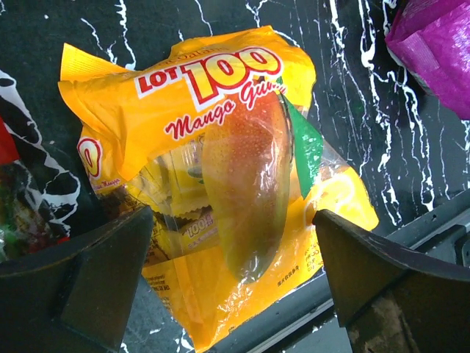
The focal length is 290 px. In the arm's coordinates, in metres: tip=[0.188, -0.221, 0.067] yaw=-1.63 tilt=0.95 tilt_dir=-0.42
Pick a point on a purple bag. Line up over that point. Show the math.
Purple bag: pixel (428, 38)
Spot straight below the gripper: (232, 216)
Error right in the image ≈ 0.186 m
Error up in the image ≈ 0.141 m
Image right, in the arm's axes = (cos(yaw), sin(yaw)) = (cos(-1.63), sin(-1.63)) = (-0.059, -0.998)
Image up, in the arm's axes = (-sin(yaw), cos(yaw)) = (0.998, -0.059)
Move = error right * image right + error up * image up = 0.186 * (-0.059, -0.998) + 0.141 * (0.998, -0.059) = (0.130, -0.194) m
Goal = tip + move = (0.188, -0.221) + (0.130, -0.194) = (0.318, -0.415) m
Length of the move = sqrt(0.130^2 + (-0.194)^2) = 0.234 m
Lined up already (within 0.02 m)? 0.234 >= 0.02, so no
